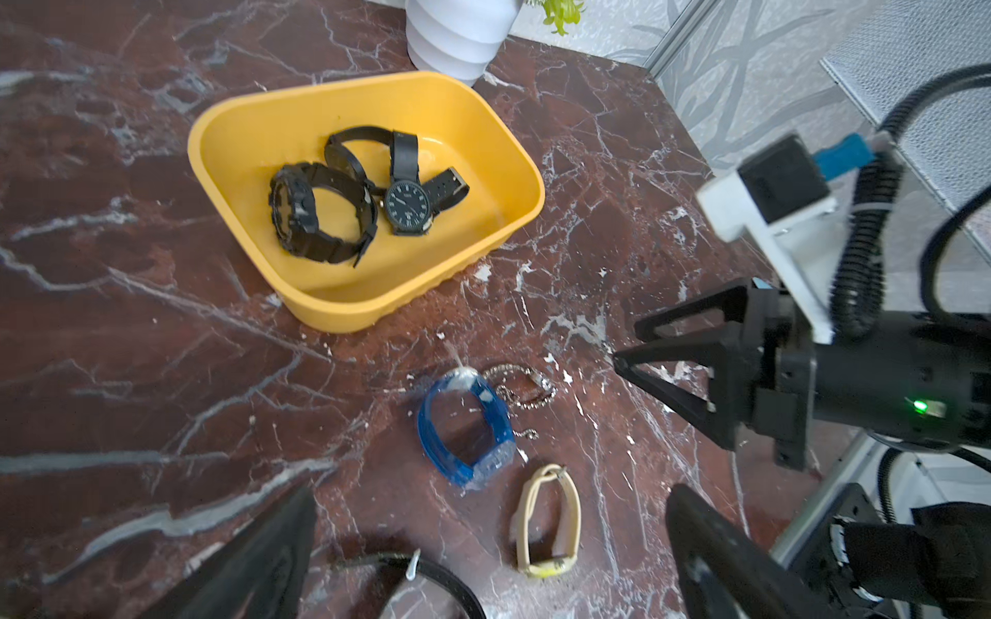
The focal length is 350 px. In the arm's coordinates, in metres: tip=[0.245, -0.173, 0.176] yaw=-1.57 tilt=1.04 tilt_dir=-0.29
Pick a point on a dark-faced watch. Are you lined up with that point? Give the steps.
Dark-faced watch: pixel (407, 203)
Going straight down, the gripper lands at: (384, 509)
Error right in the picture ≈ -0.017 m (measured in the arm's xy plane; from this camera angle, the point appears right of the landing spot)
Error up in the picture ≈ 0.216 m
Picture right, in the arm's axes = (cos(yaw), sin(yaw)) = (cos(-1.57), sin(-1.57)) = (0.001, -1.000)
Picture up, in the arm's axes = (-sin(yaw), cos(yaw)) = (1.000, 0.001)
Move = error right × picture right + error up × picture up = -0.017 × (0.001, -1.000) + 0.216 × (1.000, 0.001) = (0.216, 0.017) m
New position = tip + move = (0.245, -0.173) + (0.216, 0.017) = (0.461, -0.156) m
Length of the move = √(0.216² + 0.017²) = 0.217 m
Lined up (within 0.02 m)? 0.217 ≥ 0.02, so no
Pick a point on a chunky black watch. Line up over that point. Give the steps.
Chunky black watch: pixel (310, 213)
Going straight down, the gripper lands at: (384, 509)
Error right in the picture ≈ -0.082 m
Error up in the picture ≈ 0.166 m
Picture right, in the arm's axes = (cos(yaw), sin(yaw)) = (cos(-1.57), sin(-1.57)) = (0.001, -1.000)
Picture up, in the arm's axes = (-sin(yaw), cos(yaw)) = (1.000, 0.001)
Move = error right × picture right + error up × picture up = -0.082 × (0.001, -1.000) + 0.166 × (1.000, 0.001) = (0.166, 0.082) m
New position = tip + move = (0.245, -0.173) + (0.166, 0.082) = (0.411, -0.091) m
Length of the move = √(0.166² + 0.082²) = 0.185 m
Lined up to begin with (within 0.02 m)? 0.185 ≥ 0.02, so no
